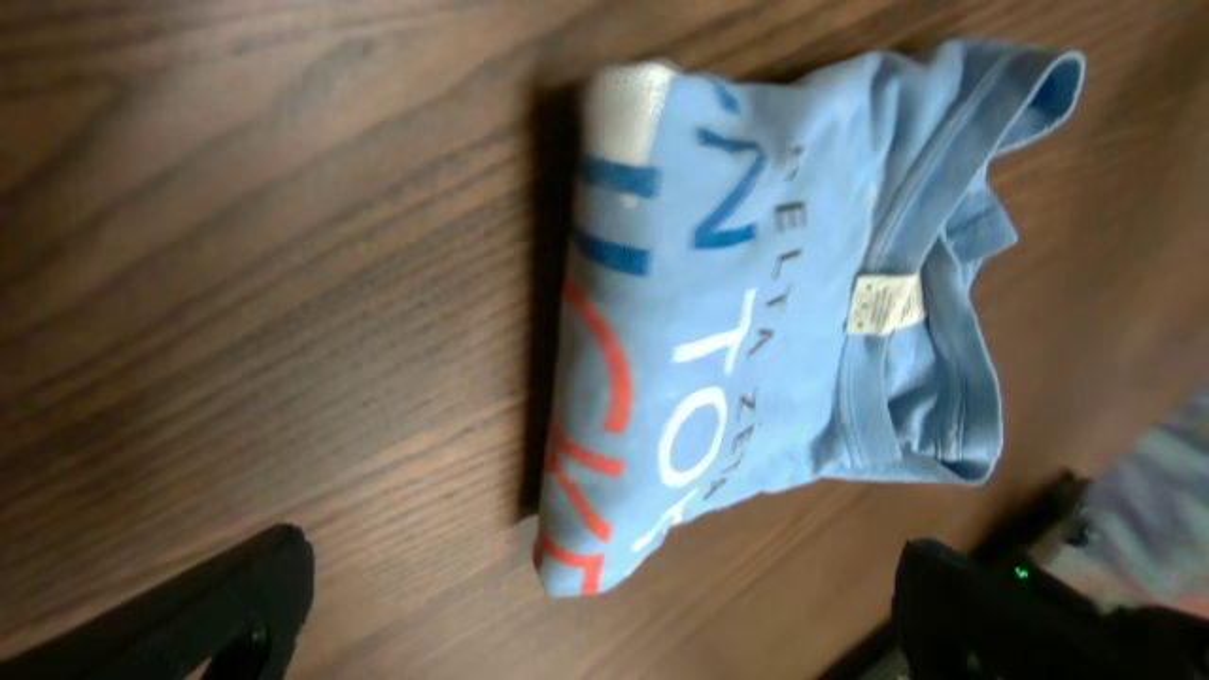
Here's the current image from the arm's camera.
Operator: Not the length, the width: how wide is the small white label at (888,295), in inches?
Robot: Maybe 1.0 inches.
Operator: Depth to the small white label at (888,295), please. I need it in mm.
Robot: Roughly 260 millimeters.
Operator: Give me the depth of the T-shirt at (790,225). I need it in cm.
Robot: Around 20.9 centimeters.
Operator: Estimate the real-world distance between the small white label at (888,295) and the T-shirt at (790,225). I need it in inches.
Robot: Estimated: 3.1 inches.
